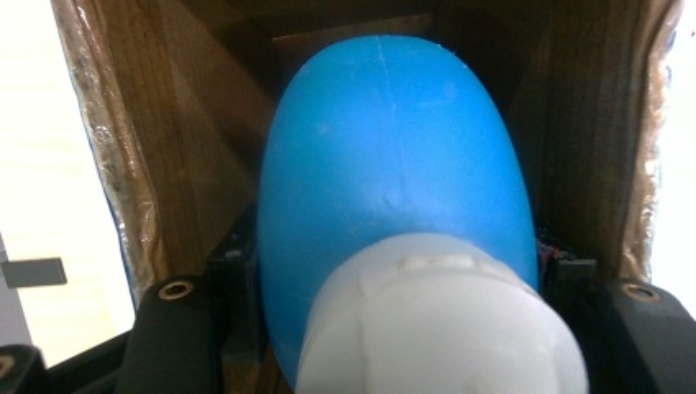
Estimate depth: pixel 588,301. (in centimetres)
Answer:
7.4cm
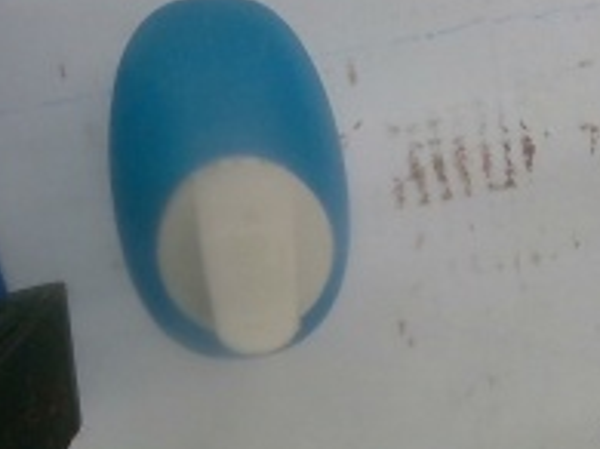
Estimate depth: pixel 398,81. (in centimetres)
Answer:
31.1cm
